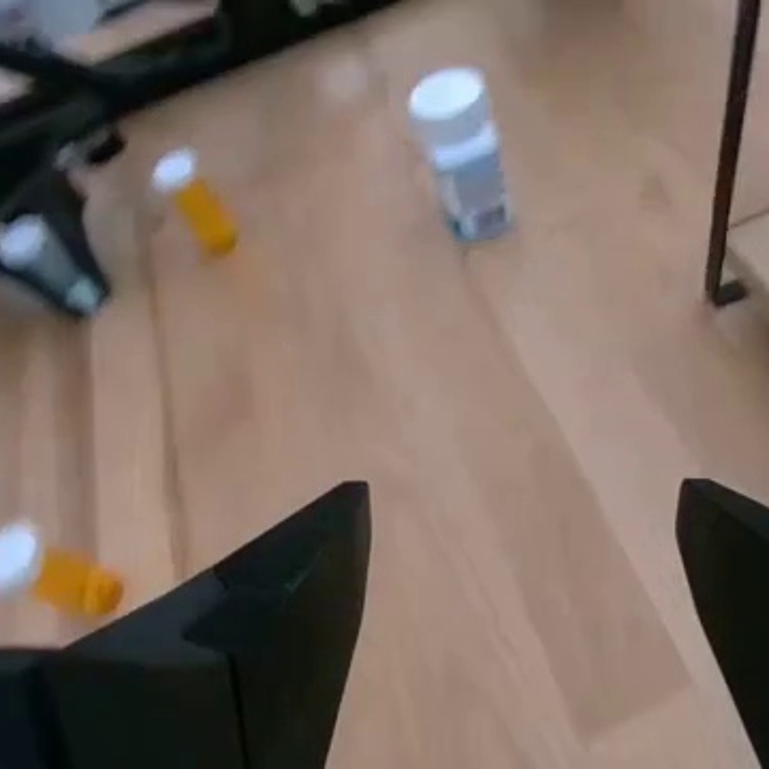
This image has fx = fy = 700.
If the white cap at (9, 562) started tipping sideways toward the small white-capped bottle at (449, 99), which side of the white cap at (9, 562), left or right as the camera sees it, would need a brace? -> Right.
If the arm is centered on the small white-capped bottle at (449, 99) and needs to be centered on the white cap at (9, 562), does it move left or right in the camera view? -> Left.
